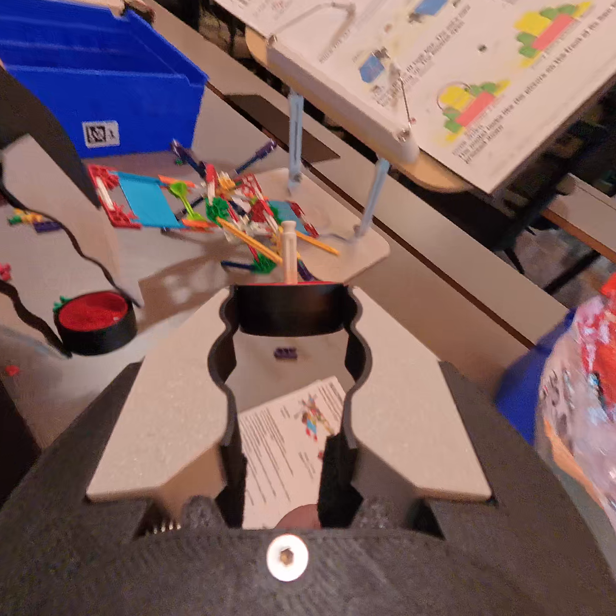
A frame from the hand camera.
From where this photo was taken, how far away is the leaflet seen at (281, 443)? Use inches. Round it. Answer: 10 inches.
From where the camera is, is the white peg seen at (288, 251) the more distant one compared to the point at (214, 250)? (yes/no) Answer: no
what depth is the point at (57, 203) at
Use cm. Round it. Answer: About 17 centimetres from the camera.
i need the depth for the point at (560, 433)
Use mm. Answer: It's roughly 278 millimetres from the lens.
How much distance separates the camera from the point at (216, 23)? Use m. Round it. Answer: About 2.55 metres.
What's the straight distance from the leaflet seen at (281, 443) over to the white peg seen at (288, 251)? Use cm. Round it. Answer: Straight line: 18 centimetres.
